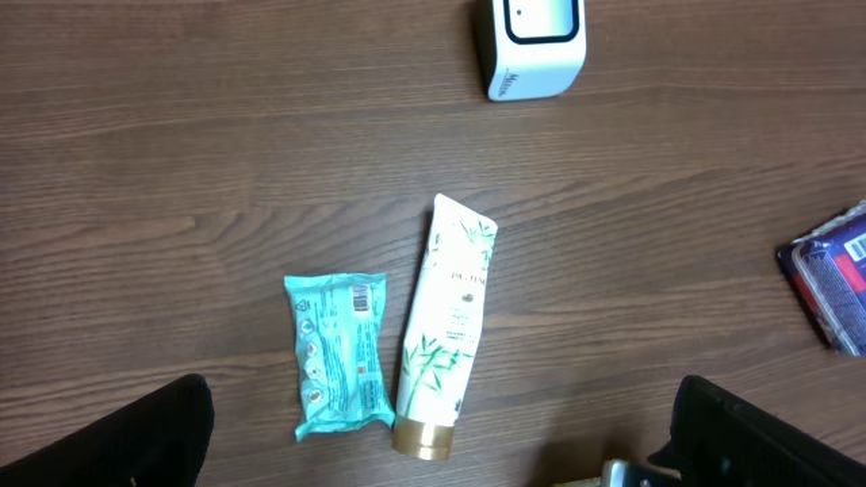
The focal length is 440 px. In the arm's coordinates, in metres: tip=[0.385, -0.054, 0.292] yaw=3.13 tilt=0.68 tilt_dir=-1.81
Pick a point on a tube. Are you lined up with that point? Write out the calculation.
Tube: pixel (443, 330)
Going straight down, the gripper lands at: (373, 353)
Gap right in the picture ≈ 0.055 m
Gap up in the picture ≈ 0.019 m
Picture right, in the arm's axes = (cos(yaw), sin(yaw)) = (cos(3.13), sin(3.13)) = (-1.000, 0.012)
Picture up, in the arm's axes = (-sin(yaw), cos(yaw)) = (-0.012, -1.000)
Move = gap right × picture right + gap up × picture up = 0.055 × (-1.000, 0.012) + 0.019 × (-0.012, -1.000) = (-0.055, -0.018) m
Goal = tip + move = (0.385, -0.054) + (-0.055, -0.018) = (0.330, -0.072) m
Distance to move = √((-0.055)² + (-0.018)²) = 0.058 m
Lined up (within 0.02 m)? 0.058 ≥ 0.02, so no
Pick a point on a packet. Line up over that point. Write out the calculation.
Packet: pixel (338, 302)
Going straight down, the gripper lands at: (373, 353)
Gap right in the picture ≈ -0.030 m
Gap up in the picture ≈ 0.042 m
Picture right, in the arm's axes = (cos(yaw), sin(yaw)) = (cos(3.13), sin(3.13)) = (-1.000, 0.012)
Picture up, in the arm's axes = (-sin(yaw), cos(yaw)) = (-0.012, -1.000)
Move = gap right × picture right + gap up × picture up = -0.030 × (-1.000, 0.012) + 0.042 × (-0.012, -1.000) = (0.029, -0.042) m
Goal = tip + move = (0.385, -0.054) + (0.029, -0.042) = (0.414, -0.096) m
Distance to move = √(0.029² + (-0.042)²) = 0.051 m
Lined up before moving (within 0.02 m)? 0.051 ≥ 0.02, so no
